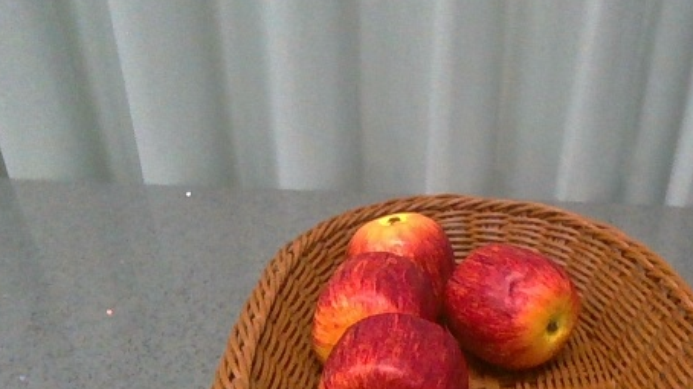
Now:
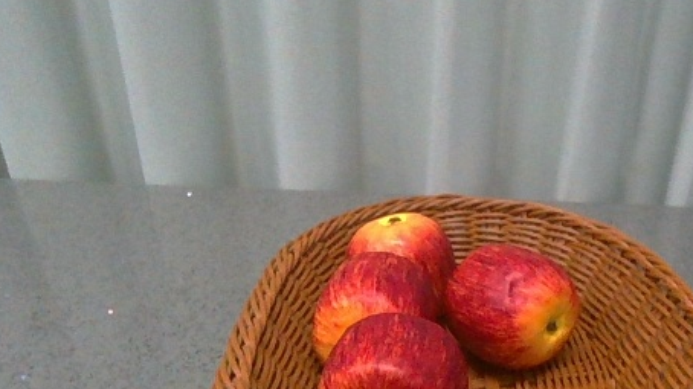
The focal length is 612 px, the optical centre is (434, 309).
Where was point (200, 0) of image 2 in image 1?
[199, 0]
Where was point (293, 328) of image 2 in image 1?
[293, 329]
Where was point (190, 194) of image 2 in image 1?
[189, 194]
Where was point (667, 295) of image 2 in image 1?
[668, 295]
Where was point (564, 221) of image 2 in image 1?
[564, 221]
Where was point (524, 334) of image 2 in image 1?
[524, 334]
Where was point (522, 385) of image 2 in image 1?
[523, 385]
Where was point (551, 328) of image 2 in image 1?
[552, 328]
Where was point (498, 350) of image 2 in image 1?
[498, 350]
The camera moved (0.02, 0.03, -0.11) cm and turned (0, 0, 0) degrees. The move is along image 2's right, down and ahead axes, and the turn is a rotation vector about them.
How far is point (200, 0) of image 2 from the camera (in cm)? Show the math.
Match in image 1: (199, 0)
Lens distortion: small
Corrected for the turn = (199, 0) rotated by (0, 0, 0) degrees = (199, 0)
Shift in x = 199 − 200 = -1 px, too small to triangulate
Depth by eye ≈ 60.3 cm
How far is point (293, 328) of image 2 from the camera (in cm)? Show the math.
Match in image 1: (293, 329)
Lens distortion: small
Corrected for the turn = (293, 329) rotated by (0, 0, 0) degrees = (293, 329)
Shift in y = 329 − 328 = 1 px, too small to triangulate
Depth by eye ≈ 33.1 cm
